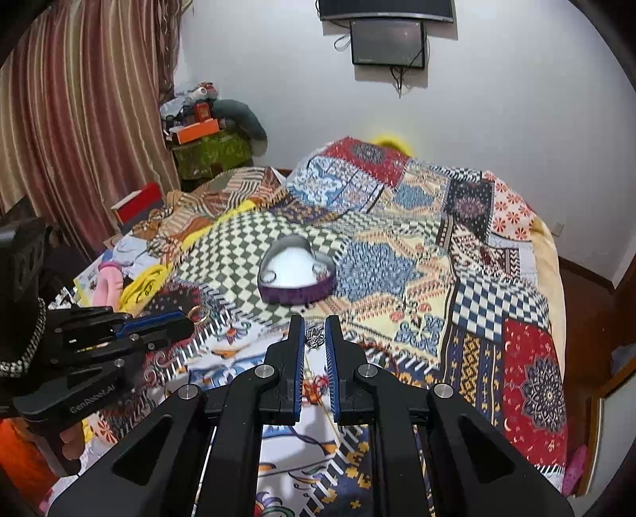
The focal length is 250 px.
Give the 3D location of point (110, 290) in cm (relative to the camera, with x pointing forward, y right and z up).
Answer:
(55.5, -59.9, -8.1)

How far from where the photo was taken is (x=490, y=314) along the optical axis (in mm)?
259

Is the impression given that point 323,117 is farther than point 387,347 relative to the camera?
Yes

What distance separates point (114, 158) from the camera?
1219 millimetres

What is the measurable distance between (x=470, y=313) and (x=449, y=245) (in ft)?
0.590

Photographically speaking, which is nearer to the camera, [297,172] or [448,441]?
[448,441]

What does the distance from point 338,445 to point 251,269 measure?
10.65 inches

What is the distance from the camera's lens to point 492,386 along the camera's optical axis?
0.623ft

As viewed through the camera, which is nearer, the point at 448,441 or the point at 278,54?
the point at 448,441

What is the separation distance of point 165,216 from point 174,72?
5.397 ft

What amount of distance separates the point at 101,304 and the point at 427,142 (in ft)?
5.468

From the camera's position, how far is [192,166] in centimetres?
151.5

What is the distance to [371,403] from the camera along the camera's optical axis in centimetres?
6.7

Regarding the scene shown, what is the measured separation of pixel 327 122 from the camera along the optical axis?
138.5cm

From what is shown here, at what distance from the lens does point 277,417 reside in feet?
0.206

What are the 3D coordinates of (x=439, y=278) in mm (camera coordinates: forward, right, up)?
(284, 166, -19)

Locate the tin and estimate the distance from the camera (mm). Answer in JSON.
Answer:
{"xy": [296, 294], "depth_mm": 302}

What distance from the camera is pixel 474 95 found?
2.767 feet

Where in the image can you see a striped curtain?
[80,119]
